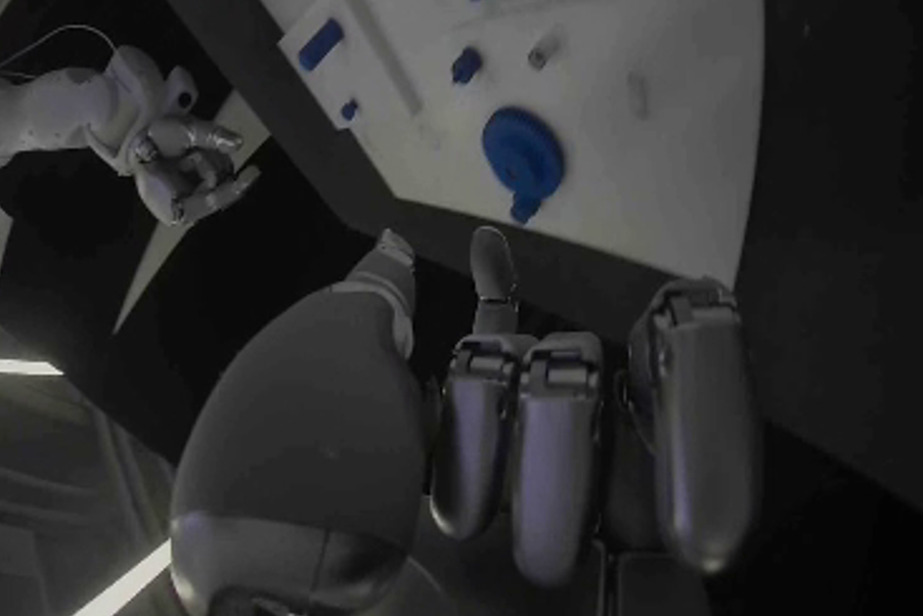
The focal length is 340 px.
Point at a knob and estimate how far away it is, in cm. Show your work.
Location: (521, 157)
Edges: (502, 109), (546, 196)
Size in the image = √((546 - 502)² + (196 - 109)²) = 97 px
True size ≈ 5.8 cm
Depth = focal length × true size / size in the image = 340 × 5.8 / 97 = 20.3 cm
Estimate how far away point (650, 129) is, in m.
0.145
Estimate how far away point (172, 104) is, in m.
0.286
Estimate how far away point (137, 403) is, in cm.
108.6
